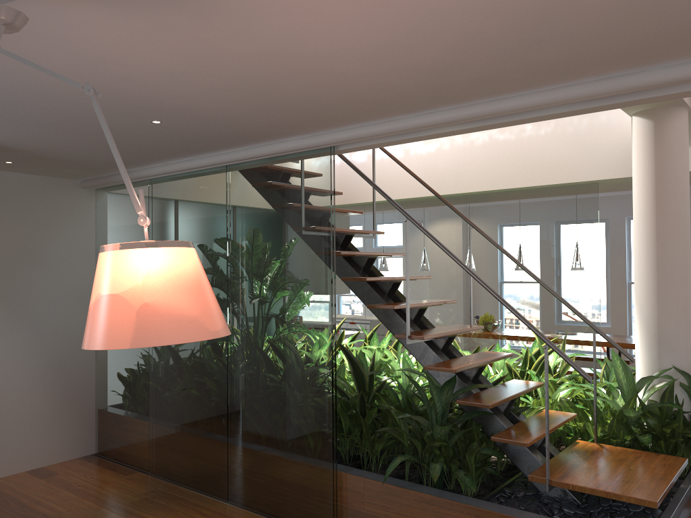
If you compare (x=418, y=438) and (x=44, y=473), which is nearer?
(x=418, y=438)

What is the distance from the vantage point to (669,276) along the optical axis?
12.3 ft

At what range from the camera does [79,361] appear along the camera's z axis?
506 cm

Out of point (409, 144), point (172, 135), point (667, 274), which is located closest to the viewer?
point (172, 135)

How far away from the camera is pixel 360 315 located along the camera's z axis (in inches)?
253

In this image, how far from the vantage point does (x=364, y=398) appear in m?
3.81

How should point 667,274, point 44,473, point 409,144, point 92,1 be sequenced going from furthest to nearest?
point 409,144 > point 44,473 > point 667,274 > point 92,1

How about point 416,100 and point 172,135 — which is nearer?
point 416,100

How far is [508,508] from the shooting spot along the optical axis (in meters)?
2.98

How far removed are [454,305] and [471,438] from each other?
2407 millimetres

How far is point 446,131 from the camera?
3084 mm

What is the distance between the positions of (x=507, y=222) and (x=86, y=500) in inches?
158

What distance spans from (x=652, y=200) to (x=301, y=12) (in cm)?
289

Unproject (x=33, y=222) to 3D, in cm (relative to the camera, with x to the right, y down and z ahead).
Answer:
(-250, -29, 479)

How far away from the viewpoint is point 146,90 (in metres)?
2.59

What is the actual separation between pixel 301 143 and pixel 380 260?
2940mm

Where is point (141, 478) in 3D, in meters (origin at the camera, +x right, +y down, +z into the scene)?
(-1.54, 1.66, 4.52)

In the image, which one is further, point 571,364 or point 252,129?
point 252,129

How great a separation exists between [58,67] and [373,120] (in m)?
1.51

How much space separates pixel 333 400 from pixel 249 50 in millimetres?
2076

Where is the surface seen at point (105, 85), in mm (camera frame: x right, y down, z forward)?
(-1011, -729, 2521)

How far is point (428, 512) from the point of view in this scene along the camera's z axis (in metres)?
3.14

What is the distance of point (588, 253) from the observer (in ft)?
16.3
